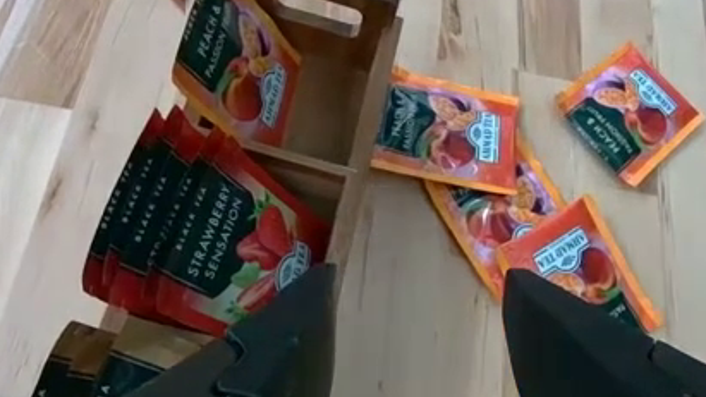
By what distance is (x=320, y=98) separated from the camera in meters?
0.28

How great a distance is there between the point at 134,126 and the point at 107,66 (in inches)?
1.44

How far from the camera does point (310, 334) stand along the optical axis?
78 mm

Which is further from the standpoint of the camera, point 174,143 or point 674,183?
point 674,183

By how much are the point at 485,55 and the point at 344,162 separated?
111 millimetres

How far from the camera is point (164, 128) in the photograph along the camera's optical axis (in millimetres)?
196

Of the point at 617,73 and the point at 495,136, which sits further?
the point at 617,73

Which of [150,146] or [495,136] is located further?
[495,136]

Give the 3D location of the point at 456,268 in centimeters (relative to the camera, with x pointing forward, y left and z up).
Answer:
(27.2, -5.1, -3.5)

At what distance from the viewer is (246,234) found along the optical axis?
0.21 meters

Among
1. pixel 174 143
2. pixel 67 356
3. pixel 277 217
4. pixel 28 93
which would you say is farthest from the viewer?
pixel 28 93

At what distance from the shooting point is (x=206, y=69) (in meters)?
0.22

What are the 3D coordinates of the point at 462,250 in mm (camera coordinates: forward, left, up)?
(274, -55, -25)

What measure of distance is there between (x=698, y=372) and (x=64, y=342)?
0.17m

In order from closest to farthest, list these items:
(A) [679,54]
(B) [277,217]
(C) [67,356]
(C) [67,356] → (B) [277,217] → (A) [679,54]

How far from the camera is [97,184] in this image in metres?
0.26

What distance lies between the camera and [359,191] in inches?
9.03

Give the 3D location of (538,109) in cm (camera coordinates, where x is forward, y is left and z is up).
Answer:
(31.0, -10.5, 5.1)

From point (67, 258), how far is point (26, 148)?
5.7cm

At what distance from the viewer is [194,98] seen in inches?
8.54

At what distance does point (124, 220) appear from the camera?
185mm

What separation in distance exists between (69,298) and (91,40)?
0.427 ft

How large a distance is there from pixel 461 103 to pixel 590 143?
0.08 metres
